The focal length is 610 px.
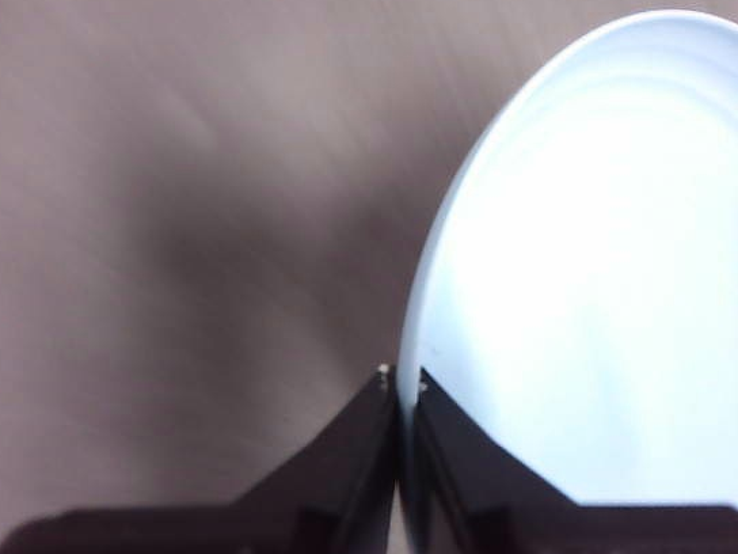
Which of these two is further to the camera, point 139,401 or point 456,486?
point 139,401

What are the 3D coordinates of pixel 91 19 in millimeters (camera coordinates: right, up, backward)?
(-143, 133, -324)

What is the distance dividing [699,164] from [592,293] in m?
0.062

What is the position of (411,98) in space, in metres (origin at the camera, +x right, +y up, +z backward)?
(0.024, 0.098, -0.336)

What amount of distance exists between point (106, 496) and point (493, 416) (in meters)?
0.170

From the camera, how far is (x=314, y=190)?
0.308m

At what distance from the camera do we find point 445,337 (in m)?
0.151

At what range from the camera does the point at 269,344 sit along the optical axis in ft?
0.914

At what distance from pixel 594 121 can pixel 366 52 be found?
196mm

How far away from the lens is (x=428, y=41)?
351mm

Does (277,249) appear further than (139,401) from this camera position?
Yes

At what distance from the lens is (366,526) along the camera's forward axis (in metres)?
0.093

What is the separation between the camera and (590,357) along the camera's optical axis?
0.182 metres

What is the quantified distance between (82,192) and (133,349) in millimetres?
80

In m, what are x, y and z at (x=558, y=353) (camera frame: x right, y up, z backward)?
(0.054, -0.022, -0.175)

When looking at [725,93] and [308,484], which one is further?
[725,93]

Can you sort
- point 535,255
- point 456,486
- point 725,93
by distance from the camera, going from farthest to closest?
point 725,93, point 535,255, point 456,486

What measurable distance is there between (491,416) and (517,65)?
25.8 cm

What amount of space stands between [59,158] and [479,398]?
0.782ft

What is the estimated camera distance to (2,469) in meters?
0.249

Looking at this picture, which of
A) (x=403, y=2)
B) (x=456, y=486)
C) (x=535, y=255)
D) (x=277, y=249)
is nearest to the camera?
(x=456, y=486)

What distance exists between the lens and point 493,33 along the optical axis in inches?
14.18

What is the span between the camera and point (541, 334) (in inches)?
6.76
